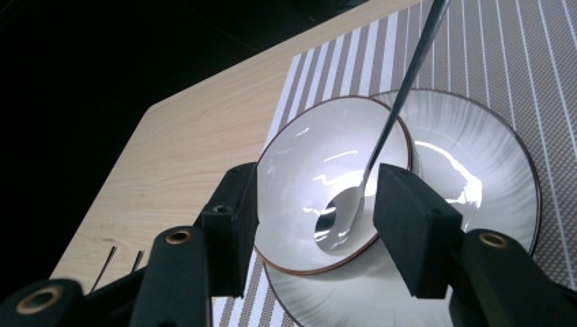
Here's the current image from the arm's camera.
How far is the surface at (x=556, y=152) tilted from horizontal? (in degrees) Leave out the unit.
2
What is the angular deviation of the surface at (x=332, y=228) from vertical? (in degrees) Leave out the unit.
84
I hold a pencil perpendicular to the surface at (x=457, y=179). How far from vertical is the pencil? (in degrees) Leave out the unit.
7
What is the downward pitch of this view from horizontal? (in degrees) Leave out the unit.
39
